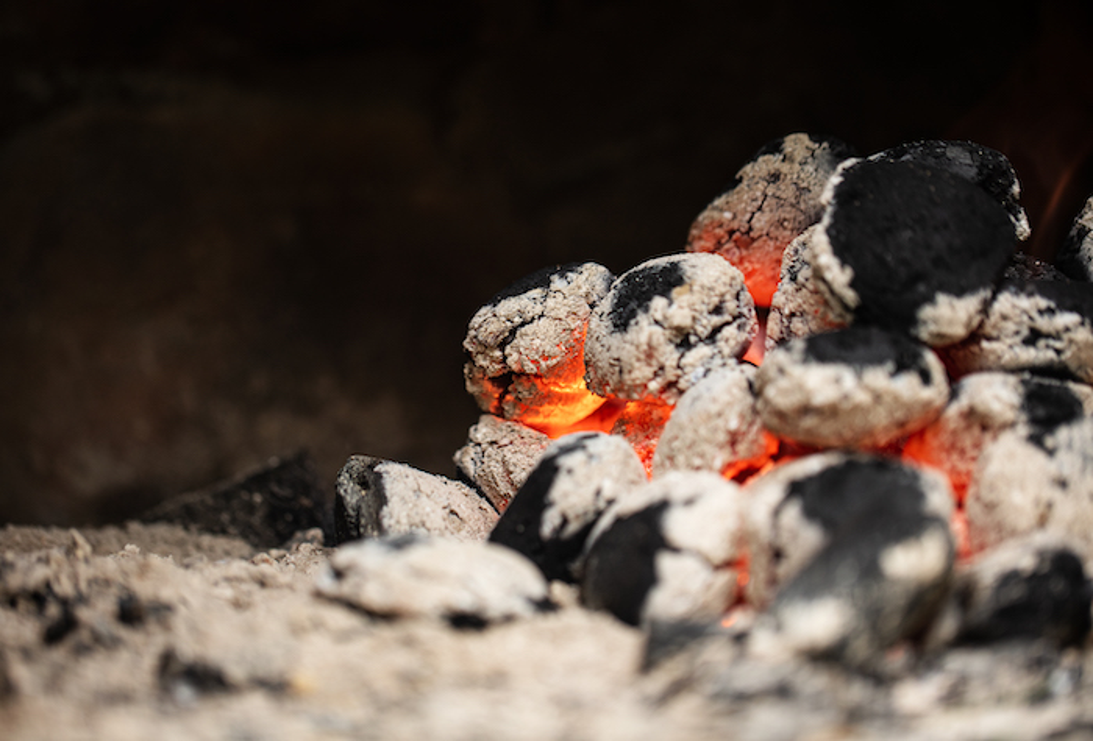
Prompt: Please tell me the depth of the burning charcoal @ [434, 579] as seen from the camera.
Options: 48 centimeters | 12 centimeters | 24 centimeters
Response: 24 centimeters

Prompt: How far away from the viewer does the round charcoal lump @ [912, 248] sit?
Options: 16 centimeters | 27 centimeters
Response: 27 centimeters

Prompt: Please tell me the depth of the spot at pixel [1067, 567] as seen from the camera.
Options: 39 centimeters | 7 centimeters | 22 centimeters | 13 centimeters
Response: 22 centimeters

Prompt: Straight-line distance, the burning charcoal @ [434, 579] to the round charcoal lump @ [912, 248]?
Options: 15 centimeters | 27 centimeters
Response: 15 centimeters

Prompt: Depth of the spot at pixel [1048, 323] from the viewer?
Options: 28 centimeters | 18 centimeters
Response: 28 centimeters

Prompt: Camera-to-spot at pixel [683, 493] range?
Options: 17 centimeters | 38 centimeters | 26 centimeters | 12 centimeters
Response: 26 centimeters

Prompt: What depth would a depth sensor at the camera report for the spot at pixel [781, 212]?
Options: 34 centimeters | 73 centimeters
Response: 34 centimeters

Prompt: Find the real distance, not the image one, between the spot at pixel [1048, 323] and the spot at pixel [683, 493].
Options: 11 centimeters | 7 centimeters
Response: 11 centimeters

